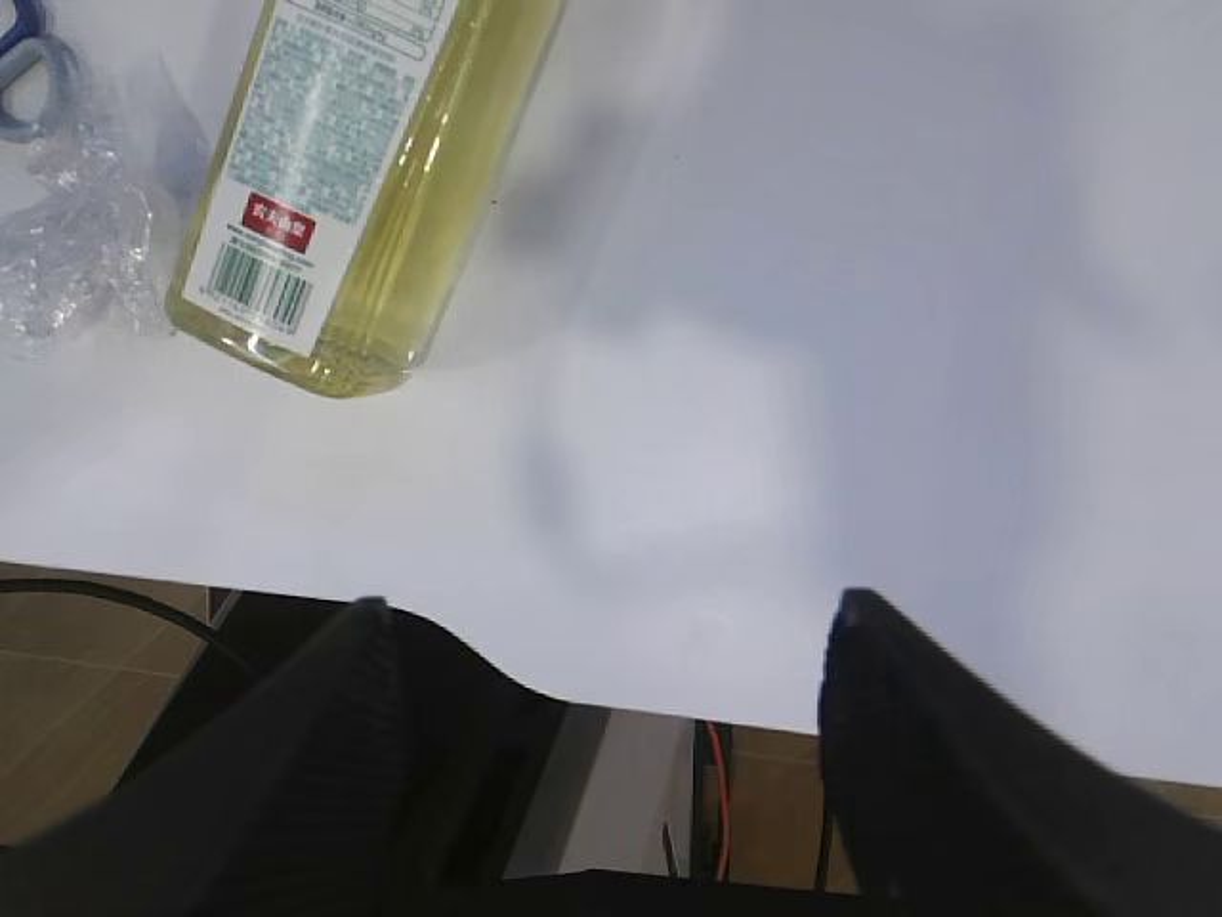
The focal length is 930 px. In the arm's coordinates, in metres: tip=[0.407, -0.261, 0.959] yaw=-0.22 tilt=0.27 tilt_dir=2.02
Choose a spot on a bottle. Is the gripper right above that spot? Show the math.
Bottle: at (375, 113)
Going straight down, the gripper lands at: (690, 386)
Offset right in the image ≈ -0.073 m
Offset up in the image ≈ 0.075 m
Image right, in the arm's axes = (cos(yaw), sin(yaw)) = (cos(-0.22), sin(-0.22)) = (0.976, -0.218)
Image up, in the arm's axes = (-sin(yaw), cos(yaw)) = (0.218, 0.976)
Move = offset right × image right + offset up × image up = -0.073 × (0.976, -0.218) + 0.075 × (0.218, 0.976) = (-0.055, 0.089) m
Target = tip + move = (0.407, -0.261) + (-0.055, 0.089) = (0.352, -0.172) m
Length of the move = √((-0.055)² + 0.089²) = 0.105 m
Lined up (within 0.02 m)? 0.105 ≥ 0.02, so no
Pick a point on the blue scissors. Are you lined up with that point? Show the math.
Blue scissors: at (27, 46)
Going straight down, the gripper lands at: (690, 386)
Offset right in the image ≈ -0.209 m
Offset up in the image ≈ 0.102 m
Image right, in the arm's axes = (cos(yaw), sin(yaw)) = (cos(-0.22), sin(-0.22)) = (0.976, -0.218)
Image up, in the arm's axes = (-sin(yaw), cos(yaw)) = (0.218, 0.976)
Move = offset right × image right + offset up × image up = -0.209 × (0.976, -0.218) + 0.102 × (0.218, 0.976) = (-0.182, 0.145) m
Target = tip + move = (0.407, -0.261) + (-0.182, 0.145) = (0.225, -0.116) m
Length of the move = √((-0.182)² + 0.145²) = 0.233 m
Lined up (within 0.02 m)? 0.233 ≥ 0.02, so no
